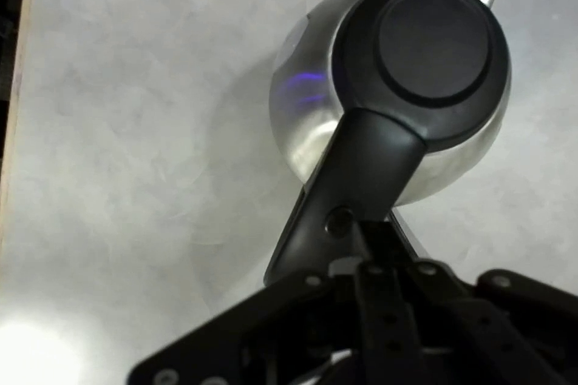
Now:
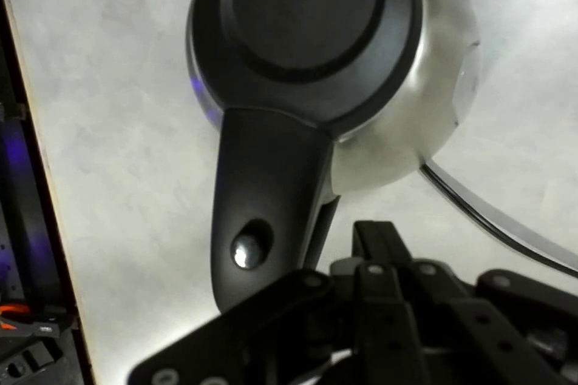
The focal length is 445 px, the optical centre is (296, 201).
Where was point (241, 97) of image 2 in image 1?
[368, 100]
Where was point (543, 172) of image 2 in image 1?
[471, 237]
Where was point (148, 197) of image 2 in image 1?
[122, 158]
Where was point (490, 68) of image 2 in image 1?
hidden
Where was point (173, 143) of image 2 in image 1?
[168, 116]
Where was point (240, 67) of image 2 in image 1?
[374, 78]
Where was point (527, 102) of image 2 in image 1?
[475, 179]
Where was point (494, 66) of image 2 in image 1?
hidden
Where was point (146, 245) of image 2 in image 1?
[102, 204]
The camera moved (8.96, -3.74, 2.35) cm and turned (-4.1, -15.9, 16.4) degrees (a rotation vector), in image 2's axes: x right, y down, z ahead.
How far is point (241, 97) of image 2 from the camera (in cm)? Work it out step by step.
Same point in image 1: (368, 100)
Lens distortion: small
With the camera's turn undone = (368, 100) rotated by (4.1, 15.9, -16.4) degrees = (465, 20)
Disparity in x = 465 - 241 = 224 px
Pixels from centre = 465 - 296 = 169 px
Depth = (focal length * move right - pixels from centre * move ahead) / disparity = (445 * 8.96 - 169 * 2.35) / 224 = (3987.2 - 397.15) / 224 = 3590.05 / 224 = 16.0 cm
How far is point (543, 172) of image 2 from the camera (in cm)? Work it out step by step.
Same point in image 1: (471, 237)
Lens distortion: small
With the camera's turn undone = (471, 237) rotated by (4.1, 15.9, -16.4) degrees = (633, 129)
Disparity in x = 633 - 543 = 90 px
Pixels from centre = 633 - 296 = 337 px
Depth = (focal length * move right - pixels from centre * move ahead) / disparity = (445 * 8.96 - 337 * 2.35) / 90 = (3987.2 - 791.95) / 90 = 3195.25 / 90 = 35.5 cm
